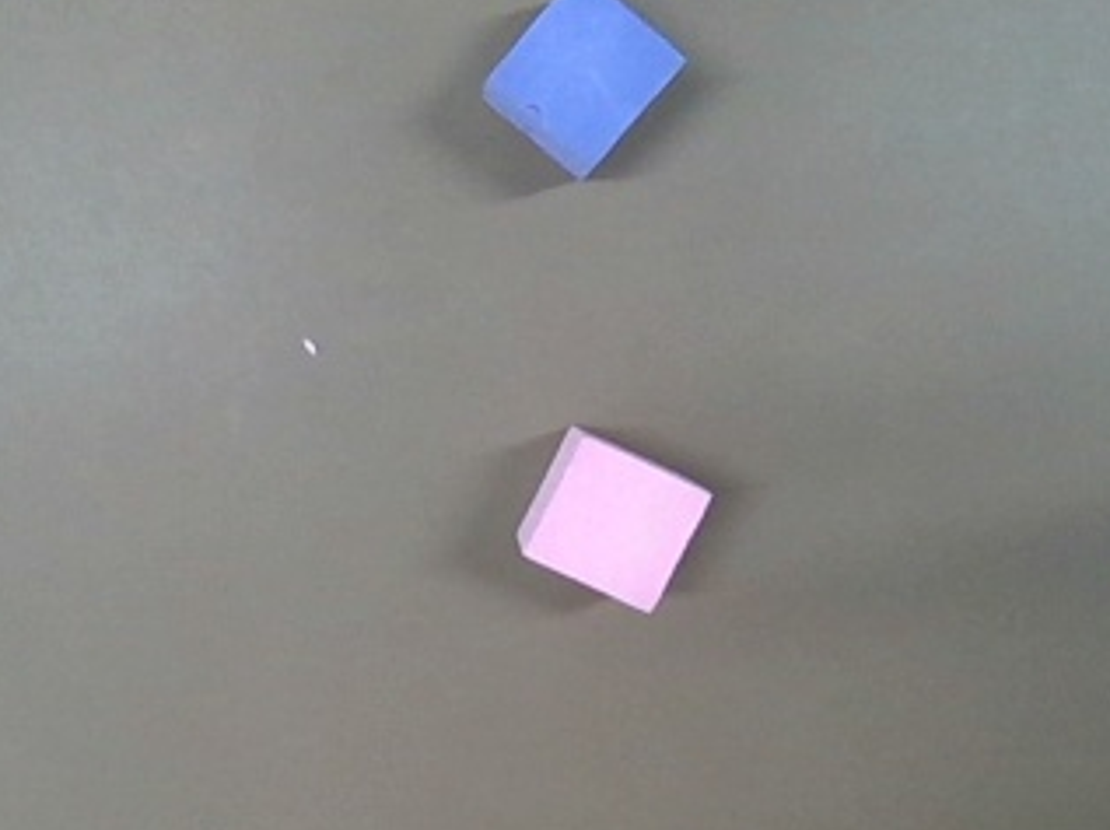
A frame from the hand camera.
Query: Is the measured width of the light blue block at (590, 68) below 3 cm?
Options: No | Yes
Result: No
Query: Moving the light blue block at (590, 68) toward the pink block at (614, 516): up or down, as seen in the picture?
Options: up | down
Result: down
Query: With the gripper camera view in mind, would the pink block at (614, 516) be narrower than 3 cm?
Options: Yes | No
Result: No
